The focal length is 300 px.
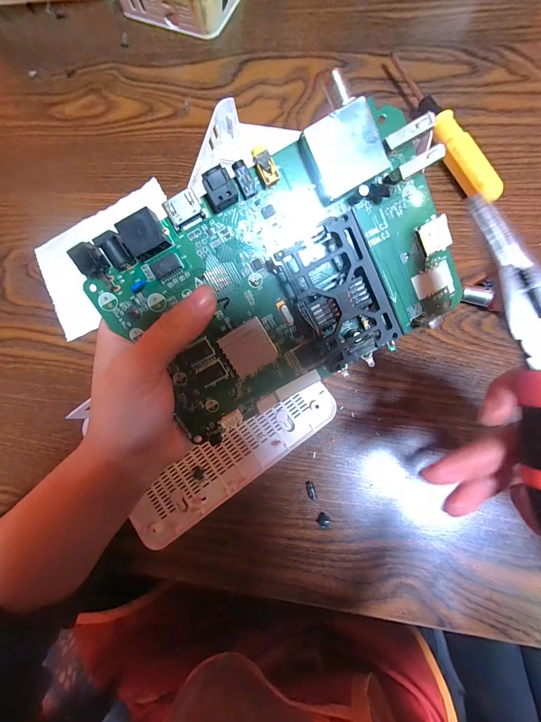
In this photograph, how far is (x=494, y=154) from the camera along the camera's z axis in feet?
0.806

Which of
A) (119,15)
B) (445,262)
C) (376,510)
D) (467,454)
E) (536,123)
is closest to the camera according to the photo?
(467,454)

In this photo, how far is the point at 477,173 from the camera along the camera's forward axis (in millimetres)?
227

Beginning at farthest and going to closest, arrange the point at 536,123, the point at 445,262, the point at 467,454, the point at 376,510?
the point at 536,123, the point at 376,510, the point at 445,262, the point at 467,454

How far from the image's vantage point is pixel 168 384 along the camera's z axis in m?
0.146

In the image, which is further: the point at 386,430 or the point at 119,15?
the point at 119,15

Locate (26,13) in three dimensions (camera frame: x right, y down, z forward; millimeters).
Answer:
(-270, -384, 329)

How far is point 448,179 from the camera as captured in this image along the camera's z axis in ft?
0.805

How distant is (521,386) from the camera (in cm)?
11.2

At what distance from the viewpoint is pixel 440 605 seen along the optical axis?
0.659ft

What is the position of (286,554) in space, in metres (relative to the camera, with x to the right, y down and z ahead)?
(0.011, 0.142, 0.218)

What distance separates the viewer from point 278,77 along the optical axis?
279 millimetres

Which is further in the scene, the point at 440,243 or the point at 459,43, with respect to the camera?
the point at 459,43

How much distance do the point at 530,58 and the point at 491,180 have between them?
0.138m

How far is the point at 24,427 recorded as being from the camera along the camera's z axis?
0.878ft

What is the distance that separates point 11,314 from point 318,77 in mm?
360

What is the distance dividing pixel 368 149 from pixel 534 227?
0.198m

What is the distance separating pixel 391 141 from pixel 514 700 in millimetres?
610

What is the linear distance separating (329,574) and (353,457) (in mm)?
84

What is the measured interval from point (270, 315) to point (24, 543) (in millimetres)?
193

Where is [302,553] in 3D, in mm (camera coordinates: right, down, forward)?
(24, 140, 217)

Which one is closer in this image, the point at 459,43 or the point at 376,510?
the point at 376,510

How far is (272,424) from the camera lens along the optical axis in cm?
23.0
